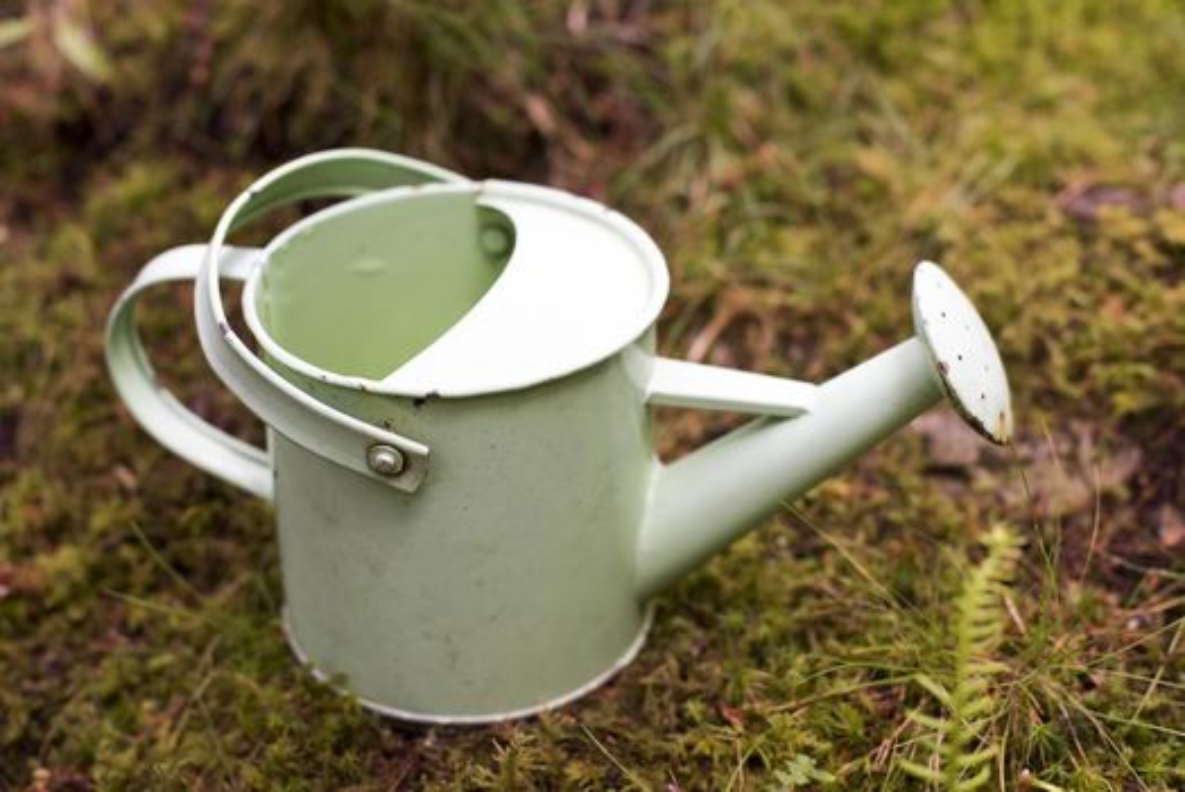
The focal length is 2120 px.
Need depth of the curved handle at (272, 385) from the camera. (Unit: mm) About 702 millimeters from the camera.
From where this photo was taken, how far away is the watering can spout at (824, 435)? (Unit: mm) That's 743 millimeters.
How much distance separates the camera from the watering can rim at (514, 369)? (Unit: mm) Roughly 717 millimeters.
the depth at the metal watering can at (500, 428)? (Unit: mm) Its depth is about 715 millimeters.
Depth of the spot at pixel (1048, 449) from the viewer? (Unit: mm) Estimated at 890 millimeters.
From the camera's point of view, is the spot at pixel (1061, 546) or the spot at pixel (401, 23) farther away? The spot at pixel (401, 23) is the farther one.
What's the distance from my viewpoint to the spot at pixel (503, 621)? (Unit: mm) Depth: 757 millimeters.
